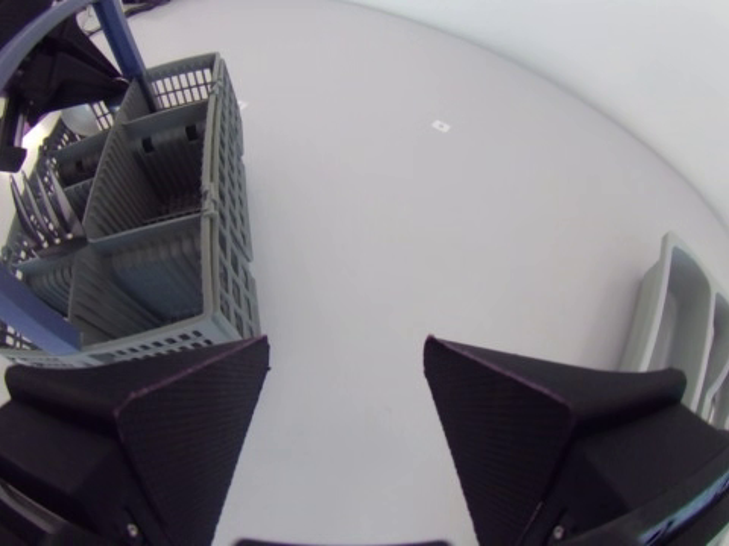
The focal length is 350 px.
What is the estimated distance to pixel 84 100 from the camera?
0.167 metres

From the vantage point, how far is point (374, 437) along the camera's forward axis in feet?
0.695

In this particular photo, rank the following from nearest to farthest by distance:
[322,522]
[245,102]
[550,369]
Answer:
[550,369], [322,522], [245,102]

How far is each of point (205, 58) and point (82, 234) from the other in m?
0.165

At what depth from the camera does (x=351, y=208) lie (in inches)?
11.53

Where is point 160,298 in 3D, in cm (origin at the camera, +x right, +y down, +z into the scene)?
(-12.4, 1.7, 18.3)

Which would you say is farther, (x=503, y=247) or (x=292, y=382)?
(x=503, y=247)

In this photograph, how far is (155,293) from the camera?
0.179 meters

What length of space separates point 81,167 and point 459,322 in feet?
1.028

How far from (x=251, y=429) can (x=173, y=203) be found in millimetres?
186

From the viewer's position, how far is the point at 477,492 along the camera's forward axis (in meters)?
0.075

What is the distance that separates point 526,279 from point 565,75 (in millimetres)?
410

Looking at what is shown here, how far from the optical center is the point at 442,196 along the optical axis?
30.6 centimetres

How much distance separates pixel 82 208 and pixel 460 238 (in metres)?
0.292

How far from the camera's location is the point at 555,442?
0.049 metres

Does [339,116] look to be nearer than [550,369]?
No

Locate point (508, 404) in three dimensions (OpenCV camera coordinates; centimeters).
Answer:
(3.0, 2.8, 6.5)

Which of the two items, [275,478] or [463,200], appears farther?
[463,200]

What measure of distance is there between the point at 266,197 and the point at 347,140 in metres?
0.105

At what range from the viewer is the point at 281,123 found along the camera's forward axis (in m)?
0.339

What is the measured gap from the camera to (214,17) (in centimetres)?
49.4

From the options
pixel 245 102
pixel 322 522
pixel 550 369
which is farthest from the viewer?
pixel 245 102

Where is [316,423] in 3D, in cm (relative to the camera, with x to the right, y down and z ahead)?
(-3.1, 10.1, 21.3)
